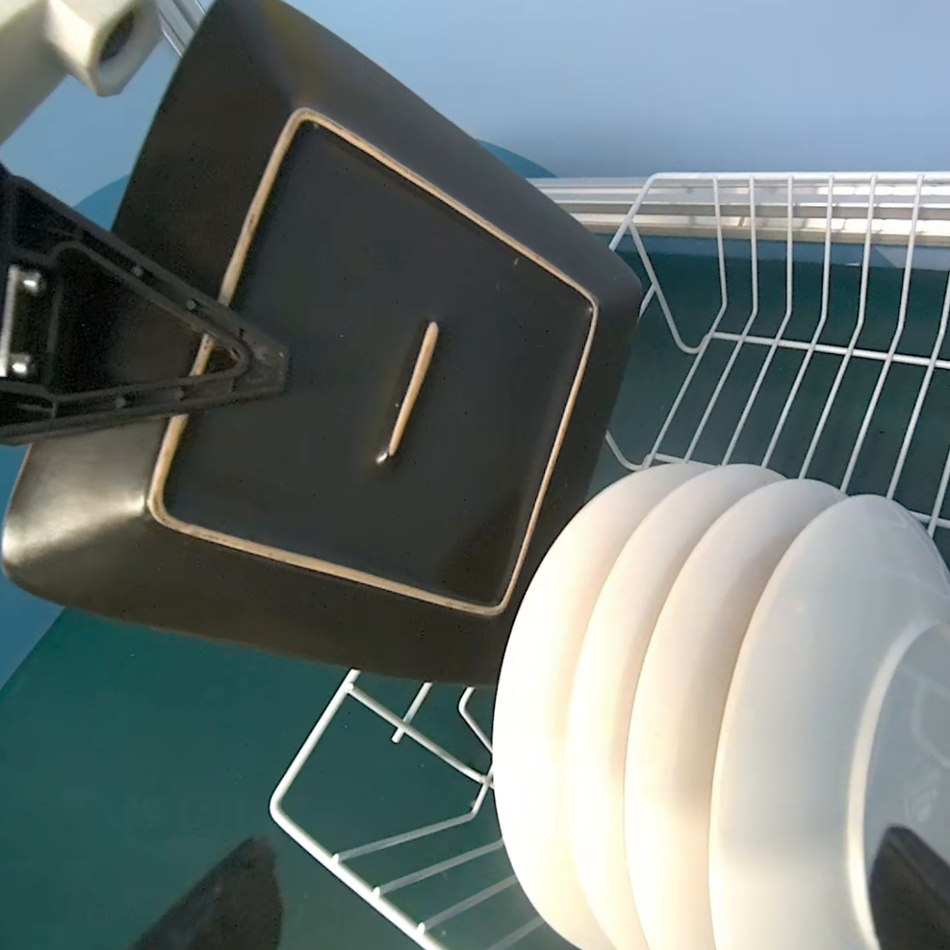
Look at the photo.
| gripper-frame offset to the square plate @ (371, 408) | left 66 mm, up 9 mm, forward 162 mm |
